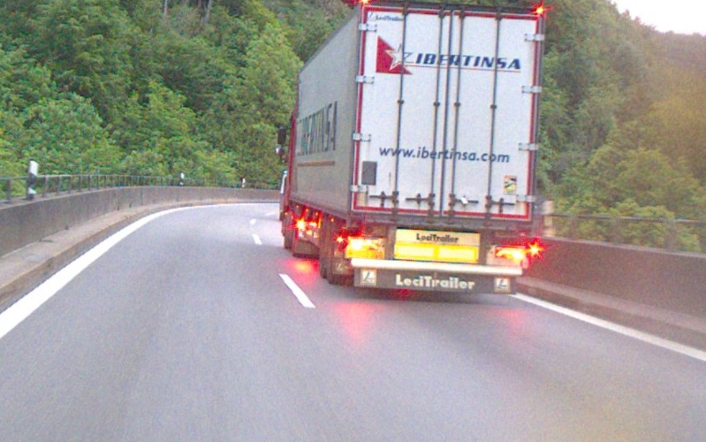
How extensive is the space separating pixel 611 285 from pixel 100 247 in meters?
11.3

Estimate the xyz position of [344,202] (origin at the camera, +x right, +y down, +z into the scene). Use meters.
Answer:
(-0.13, -0.25, 20.47)

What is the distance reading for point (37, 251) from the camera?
76.1ft

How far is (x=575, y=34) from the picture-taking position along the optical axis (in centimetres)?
1900

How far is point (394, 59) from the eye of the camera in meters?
18.7

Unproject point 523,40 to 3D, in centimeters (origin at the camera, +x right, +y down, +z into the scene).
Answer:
(223, -227, 1891)

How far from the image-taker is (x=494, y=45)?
18.9 metres

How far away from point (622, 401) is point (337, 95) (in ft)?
40.3

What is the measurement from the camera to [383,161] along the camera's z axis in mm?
18753

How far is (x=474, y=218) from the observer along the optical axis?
1889cm

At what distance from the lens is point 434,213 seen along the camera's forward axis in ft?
61.7

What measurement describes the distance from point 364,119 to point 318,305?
234 centimetres

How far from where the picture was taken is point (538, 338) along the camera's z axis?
15.6m

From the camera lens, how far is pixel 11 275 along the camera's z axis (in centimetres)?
1820

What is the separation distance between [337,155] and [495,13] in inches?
169

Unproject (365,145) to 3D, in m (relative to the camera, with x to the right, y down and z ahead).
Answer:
(0.15, -0.93, 18.52)
